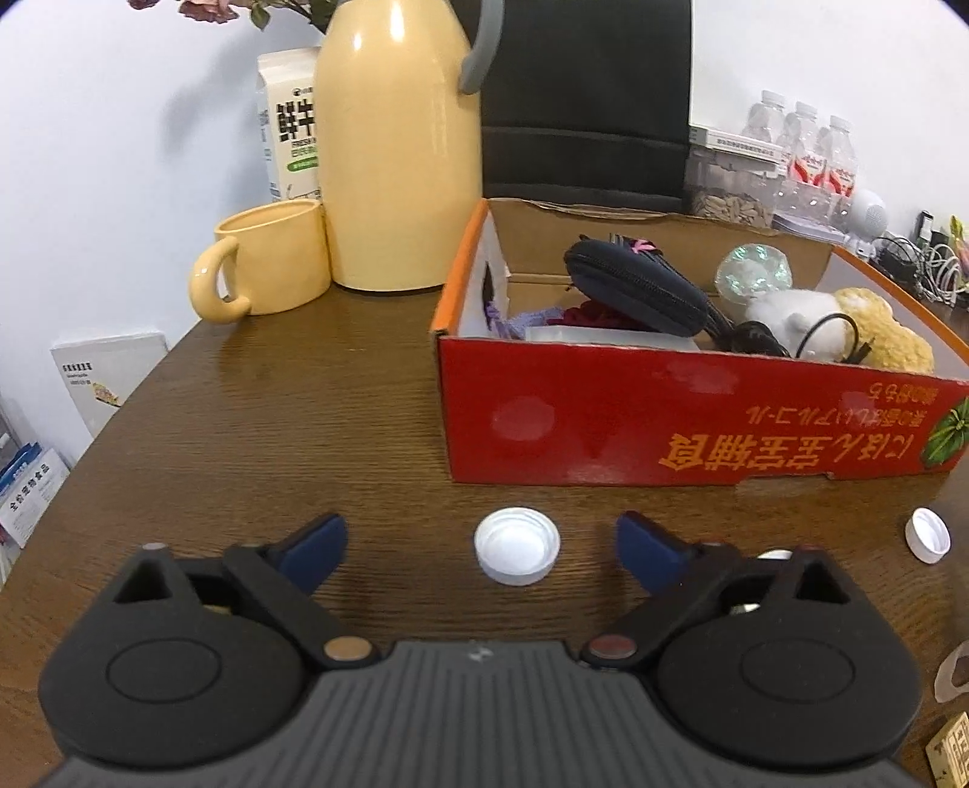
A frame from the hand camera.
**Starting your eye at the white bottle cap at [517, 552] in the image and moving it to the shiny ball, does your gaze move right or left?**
Right.

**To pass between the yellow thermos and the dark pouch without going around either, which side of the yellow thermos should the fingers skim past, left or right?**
Right.

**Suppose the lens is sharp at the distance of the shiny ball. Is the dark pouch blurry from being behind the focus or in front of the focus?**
In front of the focus.

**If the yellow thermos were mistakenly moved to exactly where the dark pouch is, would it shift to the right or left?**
Right.

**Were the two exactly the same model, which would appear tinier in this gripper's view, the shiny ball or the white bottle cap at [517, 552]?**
The shiny ball.

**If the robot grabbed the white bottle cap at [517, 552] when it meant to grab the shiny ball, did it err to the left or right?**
Left.

